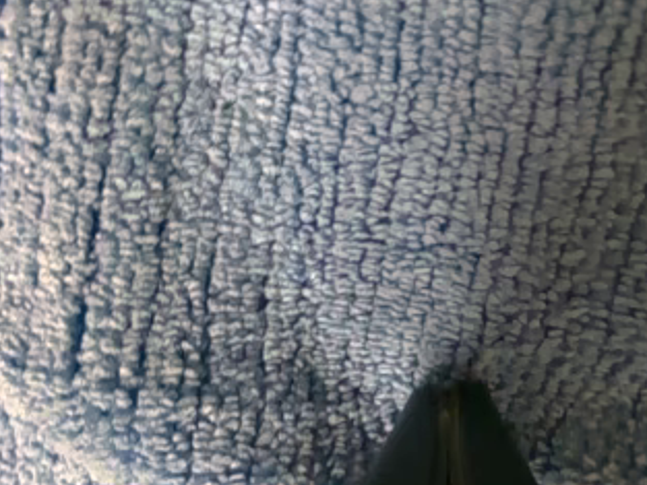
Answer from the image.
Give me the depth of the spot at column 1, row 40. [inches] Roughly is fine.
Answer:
4 inches
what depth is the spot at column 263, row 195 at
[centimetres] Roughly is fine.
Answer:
9 centimetres
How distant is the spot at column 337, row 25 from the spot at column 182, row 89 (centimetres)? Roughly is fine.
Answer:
2 centimetres
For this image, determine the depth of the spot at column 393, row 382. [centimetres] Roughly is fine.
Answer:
9 centimetres
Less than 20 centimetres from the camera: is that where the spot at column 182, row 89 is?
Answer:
yes
